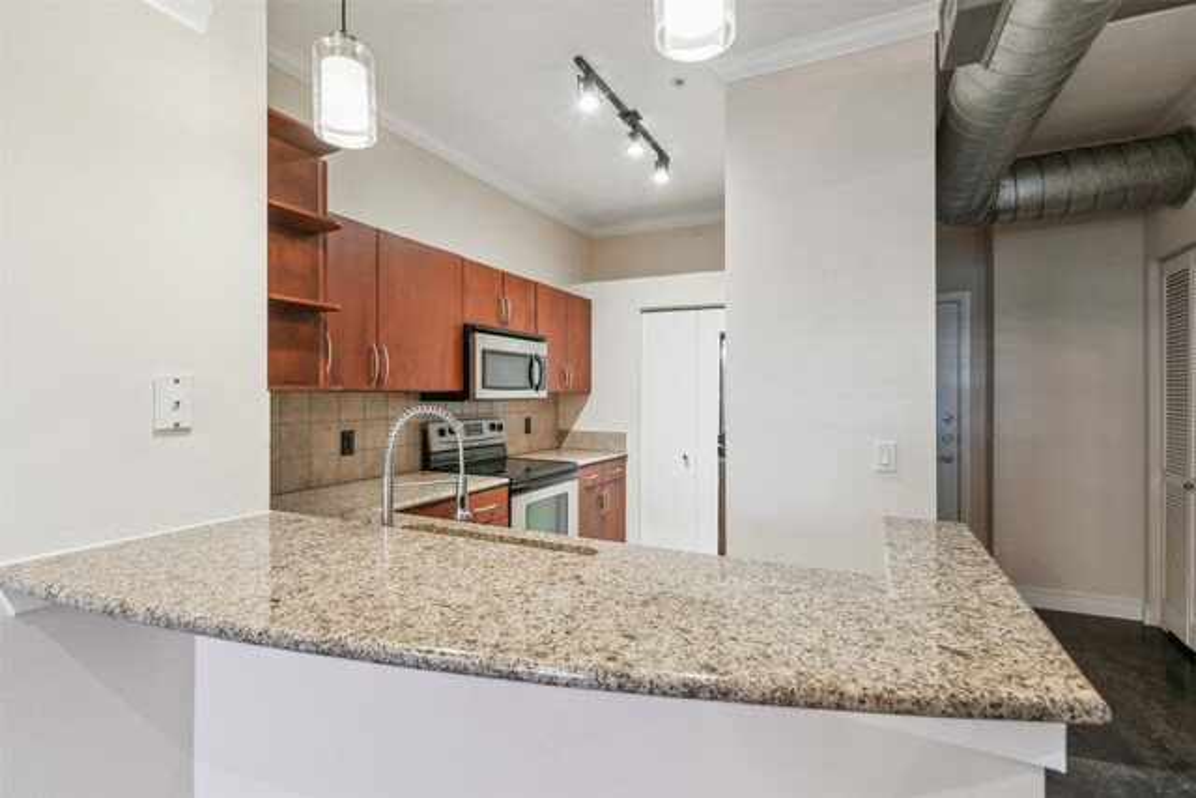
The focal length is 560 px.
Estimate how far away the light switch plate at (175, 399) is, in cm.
126.4
